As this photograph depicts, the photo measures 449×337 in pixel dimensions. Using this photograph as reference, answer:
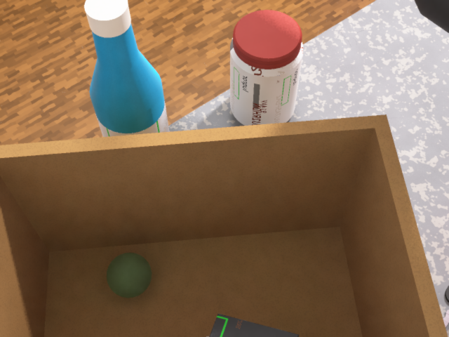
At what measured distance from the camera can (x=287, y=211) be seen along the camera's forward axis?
21.66 inches

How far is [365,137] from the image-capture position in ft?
1.491

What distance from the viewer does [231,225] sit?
1.848 ft

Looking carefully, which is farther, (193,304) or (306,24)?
(306,24)

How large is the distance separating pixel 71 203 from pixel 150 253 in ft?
0.348

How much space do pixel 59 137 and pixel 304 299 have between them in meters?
1.264

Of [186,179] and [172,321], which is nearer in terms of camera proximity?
[186,179]

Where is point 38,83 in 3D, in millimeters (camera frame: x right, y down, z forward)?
(-543, -249, 1781)

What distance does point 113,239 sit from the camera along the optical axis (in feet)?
1.862

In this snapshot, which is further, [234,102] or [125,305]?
[234,102]

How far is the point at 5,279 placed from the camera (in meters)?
0.447

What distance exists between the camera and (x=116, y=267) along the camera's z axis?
0.529 m

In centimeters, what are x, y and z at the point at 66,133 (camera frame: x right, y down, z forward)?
(-43.8, -9.8, 169.0)

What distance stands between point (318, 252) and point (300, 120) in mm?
154

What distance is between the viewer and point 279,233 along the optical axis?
23.04 inches

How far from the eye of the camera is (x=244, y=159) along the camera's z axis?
466 mm

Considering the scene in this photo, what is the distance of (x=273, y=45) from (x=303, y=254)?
0.196 metres

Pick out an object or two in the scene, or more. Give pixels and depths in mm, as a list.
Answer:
- ball (129, 275): 525 mm
